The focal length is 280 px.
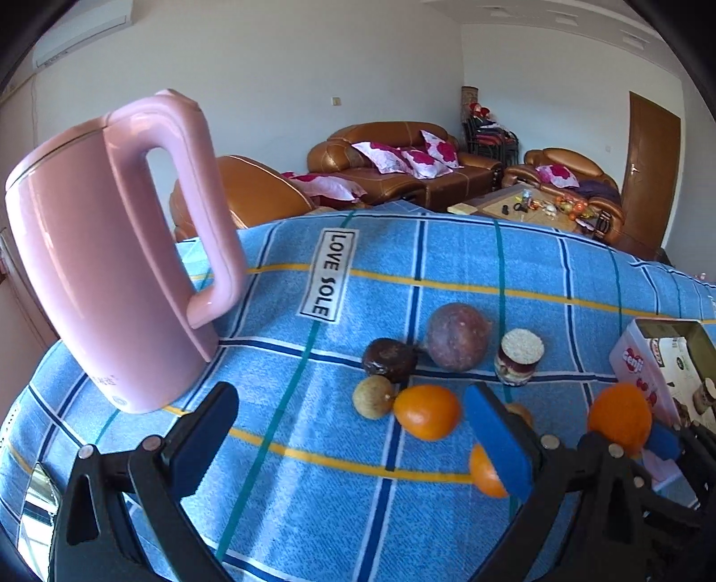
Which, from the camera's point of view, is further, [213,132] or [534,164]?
[534,164]

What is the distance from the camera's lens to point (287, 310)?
9.28 inches

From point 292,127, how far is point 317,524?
2.460m

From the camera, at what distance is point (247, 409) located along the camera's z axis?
0.172m

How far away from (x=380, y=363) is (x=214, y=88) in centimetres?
222.8

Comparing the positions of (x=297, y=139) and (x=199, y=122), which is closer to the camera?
(x=199, y=122)

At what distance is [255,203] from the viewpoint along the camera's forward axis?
824mm

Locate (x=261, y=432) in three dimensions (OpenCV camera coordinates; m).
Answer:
(-0.058, 0.082, 0.159)

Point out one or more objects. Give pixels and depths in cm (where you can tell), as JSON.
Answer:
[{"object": "coffee table", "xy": [531, 217], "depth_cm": 124.8}, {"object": "pink kettle", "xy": [112, 260]}, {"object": "pink box", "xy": [658, 358]}]

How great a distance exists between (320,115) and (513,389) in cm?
256.9

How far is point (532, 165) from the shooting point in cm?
257.6

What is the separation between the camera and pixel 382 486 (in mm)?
131

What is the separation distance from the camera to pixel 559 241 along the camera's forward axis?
222 mm

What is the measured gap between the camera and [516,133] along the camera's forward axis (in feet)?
9.250

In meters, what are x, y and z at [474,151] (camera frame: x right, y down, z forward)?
(1.719, -2.138, 3.064)

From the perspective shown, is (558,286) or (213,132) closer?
(558,286)

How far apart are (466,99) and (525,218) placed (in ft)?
10.759

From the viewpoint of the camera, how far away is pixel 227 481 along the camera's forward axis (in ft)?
0.426
